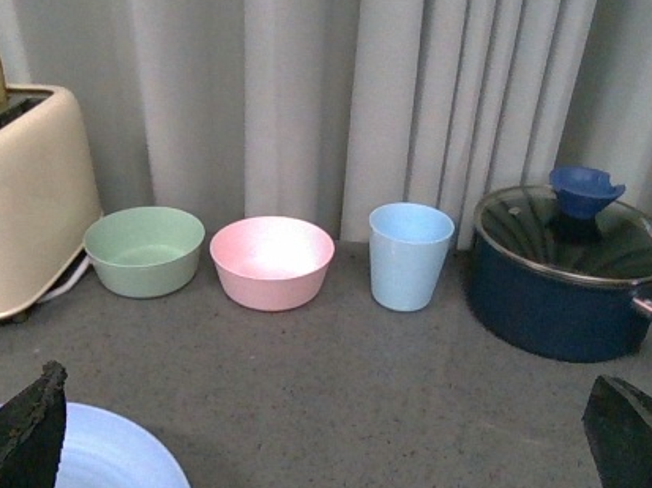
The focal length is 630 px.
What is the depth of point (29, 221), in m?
0.544
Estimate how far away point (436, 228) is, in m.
0.582
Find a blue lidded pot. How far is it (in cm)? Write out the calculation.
Pixel: (575, 270)
Opposite edges: (620, 185), (620, 356)
Size in the image = 356 − 185 = 171 px
True size ≈ 14.1 cm
Distance from the camera = focal length × true size ÷ size in the image = 630 × 14.1 ÷ 171 = 51.9 cm
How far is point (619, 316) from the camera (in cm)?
49.1
